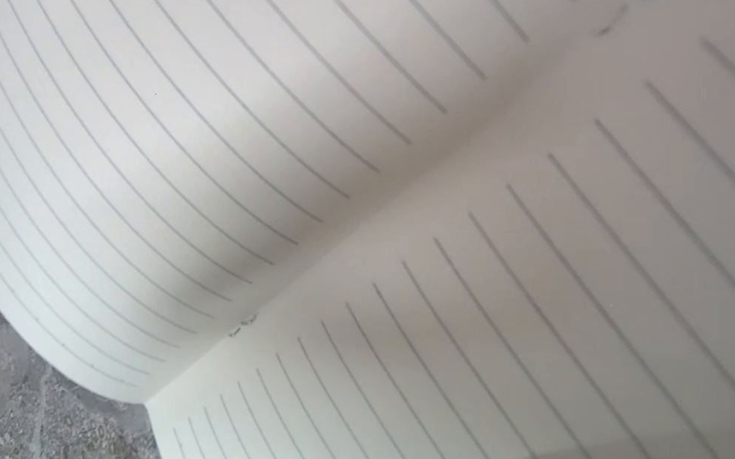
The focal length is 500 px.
<question>The surface at <10, 343> nearer to the lens than the surface at <628, 186>?</question>
<answer>No.</answer>
<question>Estimate depth: the surface at <196, 253>. Measure in inches.</question>
<answer>4.5 inches.</answer>
<question>Work out how far the surface at <433, 119> is from the camera's viewpoint. Measure in inches.</question>
<answer>3.9 inches.</answer>
<question>What's the distance to the surface at <256, 242> from the camera position in inches?</question>
<answer>4.5 inches.</answer>
<question>distance the surface at <10, 343> and the surface at <519, 232>
Measure in inches.</question>
<answer>8.3 inches.</answer>
<question>Work out how far the surface at <111, 1> is from the camera's viewpoint. Measure in inches.</question>
<answer>3.8 inches.</answer>
<question>need distance the surface at <628, 186> to the surface at <196, 253>
Measure in inches.</question>
<answer>3.4 inches.</answer>
<question>How far is the surface at <111, 1> from the surface at <256, 242> in inches?</question>
<answer>2.3 inches.</answer>
